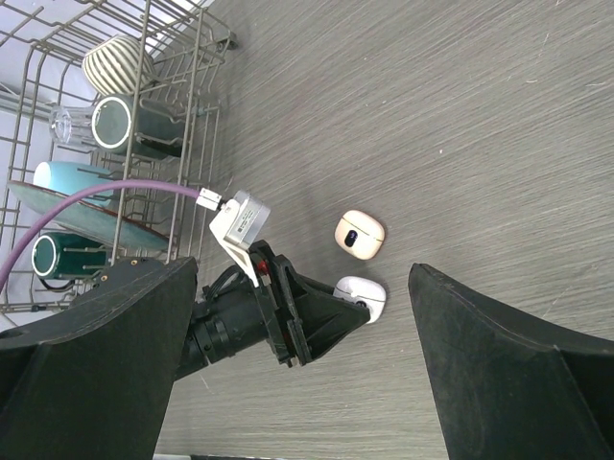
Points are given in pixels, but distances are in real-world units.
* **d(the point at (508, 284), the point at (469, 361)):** 267 mm
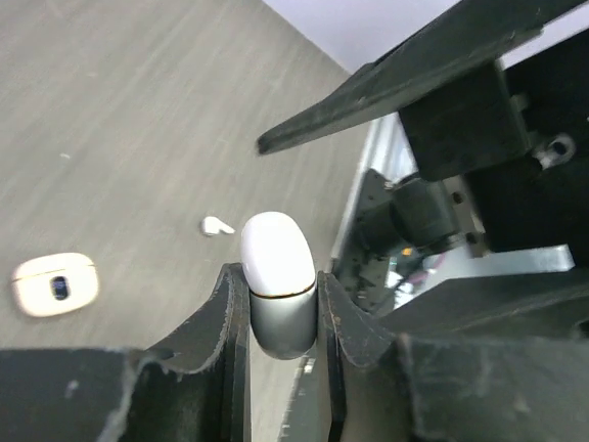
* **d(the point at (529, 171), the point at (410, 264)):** 398 mm
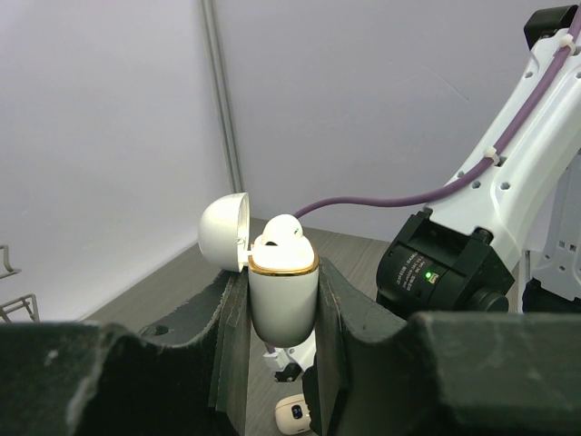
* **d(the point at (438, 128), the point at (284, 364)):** 569 mm
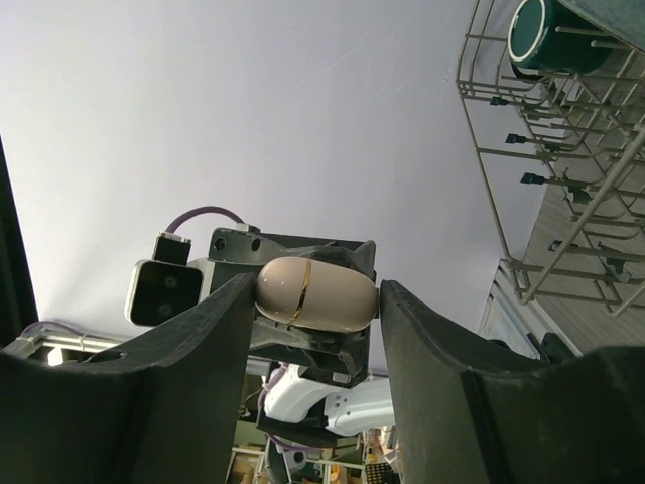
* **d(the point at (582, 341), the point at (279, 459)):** 526 mm
